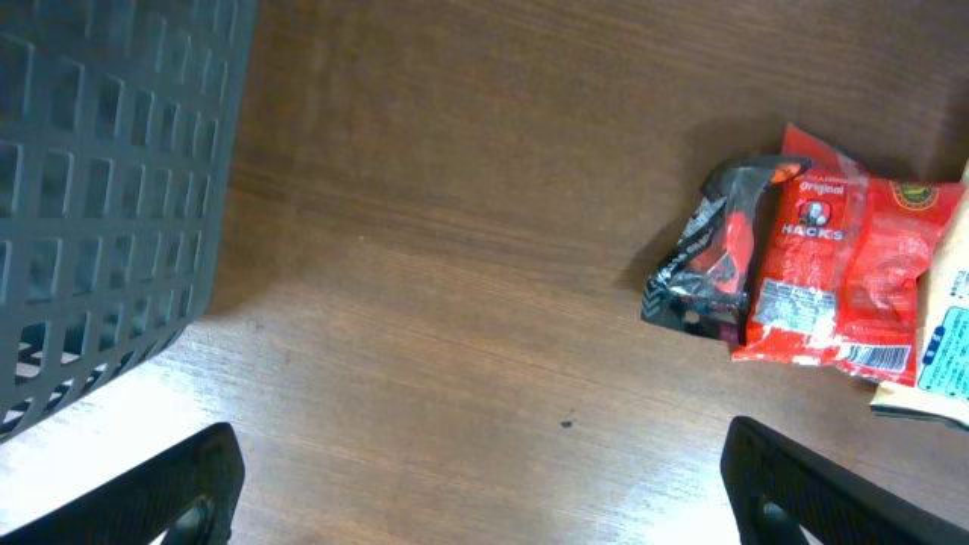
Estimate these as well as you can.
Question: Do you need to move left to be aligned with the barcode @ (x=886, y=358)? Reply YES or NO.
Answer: NO

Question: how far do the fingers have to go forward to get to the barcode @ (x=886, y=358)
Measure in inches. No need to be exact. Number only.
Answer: 8

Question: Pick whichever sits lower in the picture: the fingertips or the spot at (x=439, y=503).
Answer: the spot at (x=439, y=503)

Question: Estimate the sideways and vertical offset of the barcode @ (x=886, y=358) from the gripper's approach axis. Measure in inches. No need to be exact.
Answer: right 10, down 5

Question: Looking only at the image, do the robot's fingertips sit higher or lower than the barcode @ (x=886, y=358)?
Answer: lower

